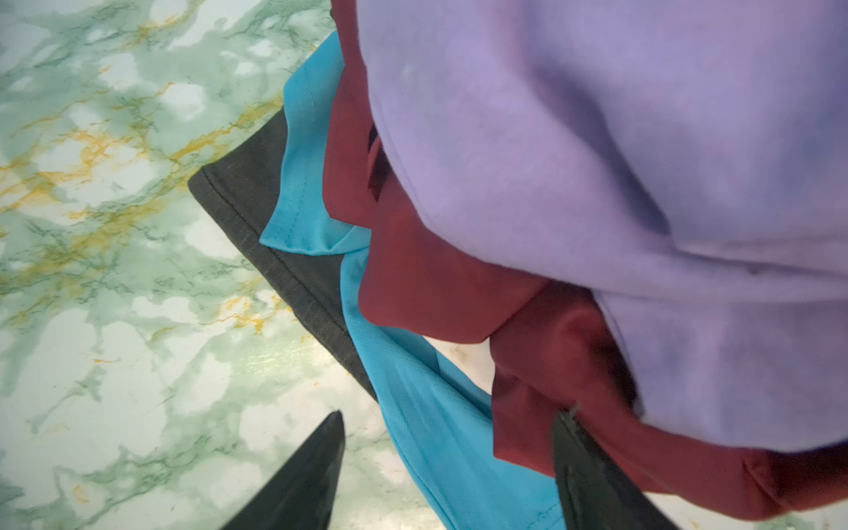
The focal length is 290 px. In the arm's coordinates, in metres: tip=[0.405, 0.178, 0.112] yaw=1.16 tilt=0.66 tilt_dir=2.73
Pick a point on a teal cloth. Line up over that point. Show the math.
Teal cloth: pixel (426, 413)
Where the gripper would land: (442, 380)
Gap right in the picture ≈ -0.009 m
Gap up in the picture ≈ -0.018 m
Picture right, in the arm's axes = (cos(yaw), sin(yaw)) = (cos(1.16), sin(1.16)) = (0.399, 0.917)
Picture up, in the arm's axes = (-sin(yaw), cos(yaw)) = (-0.917, 0.399)
Move = gap right × picture right + gap up × picture up = -0.009 × (0.399, 0.917) + (-0.018) × (-0.917, 0.399) = (0.013, -0.015) m
Target = tip + move = (0.405, 0.178) + (0.013, -0.015) = (0.418, 0.163) m
Distance to move = √(0.013² + (-0.015)²) = 0.01985 m
Lined up to begin with (within 0.02 m)? 0.01985 < 0.02, so yes
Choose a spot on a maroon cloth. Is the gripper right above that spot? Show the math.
Maroon cloth: pixel (436, 284)
Where the gripper would land: (442, 380)
Gap right in the picture ≈ -0.002 m
Gap up in the picture ≈ 0.043 m
Picture right, in the arm's axes = (cos(yaw), sin(yaw)) = (cos(1.16), sin(1.16)) = (0.399, 0.917)
Picture up, in the arm's axes = (-sin(yaw), cos(yaw)) = (-0.917, 0.399)
Move = gap right × picture right + gap up × picture up = -0.002 × (0.399, 0.917) + 0.043 × (-0.917, 0.399) = (-0.040, 0.015) m
Target = tip + move = (0.405, 0.178) + (-0.040, 0.015) = (0.365, 0.193) m
Distance to move = √((-0.040)² + 0.015²) = 0.043 m
Lined up (within 0.02 m)? 0.043 ≥ 0.02, so no
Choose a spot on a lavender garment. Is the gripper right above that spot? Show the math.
Lavender garment: pixel (596, 160)
Where the gripper would land: (442, 380)
Gap right in the picture ≈ 0.033 m
Gap up in the picture ≈ 0.062 m
Picture right, in the arm's axes = (cos(yaw), sin(yaw)) = (cos(1.16), sin(1.16)) = (0.399, 0.917)
Picture up, in the arm's axes = (-sin(yaw), cos(yaw)) = (-0.917, 0.399)
Move = gap right × picture right + gap up × picture up = 0.033 × (0.399, 0.917) + 0.062 × (-0.917, 0.399) = (-0.044, 0.055) m
Target = tip + move = (0.405, 0.178) + (-0.044, 0.055) = (0.361, 0.233) m
Distance to move = √((-0.044)² + 0.055²) = 0.070 m
Lined up (within 0.02 m)? 0.070 ≥ 0.02, so no
